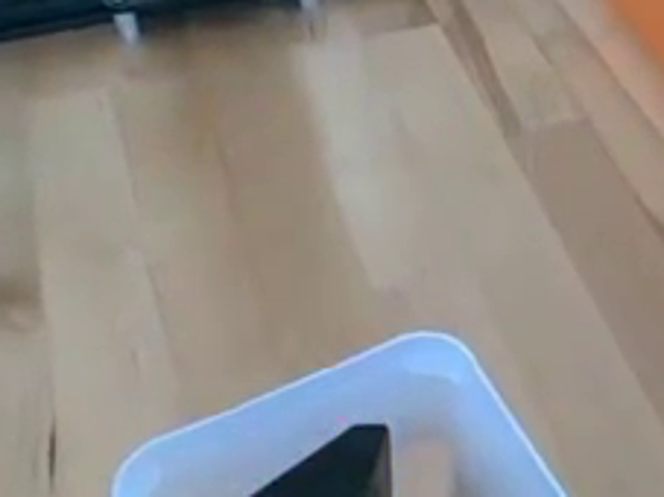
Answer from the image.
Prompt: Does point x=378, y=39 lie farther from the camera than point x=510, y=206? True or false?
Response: True

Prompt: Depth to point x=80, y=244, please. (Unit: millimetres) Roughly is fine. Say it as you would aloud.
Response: Four hundred eighty millimetres

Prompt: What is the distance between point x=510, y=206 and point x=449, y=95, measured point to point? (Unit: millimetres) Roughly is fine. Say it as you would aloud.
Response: Ninety-five millimetres

